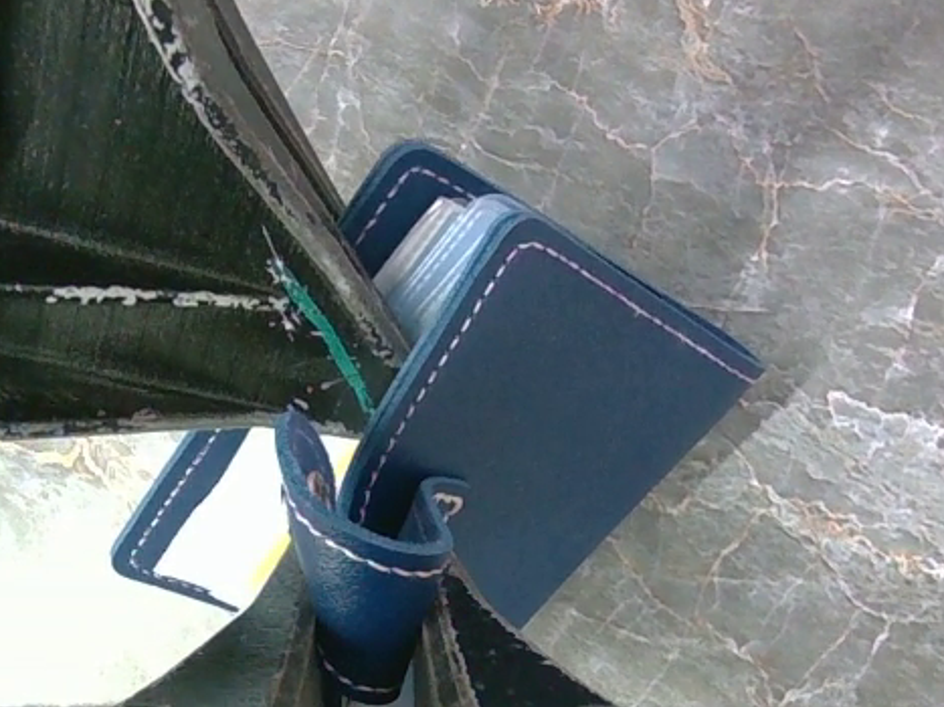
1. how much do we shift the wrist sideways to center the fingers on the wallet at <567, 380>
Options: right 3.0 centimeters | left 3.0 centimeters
right 3.0 centimeters
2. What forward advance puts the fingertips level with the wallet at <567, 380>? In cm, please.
1.2 centimeters.
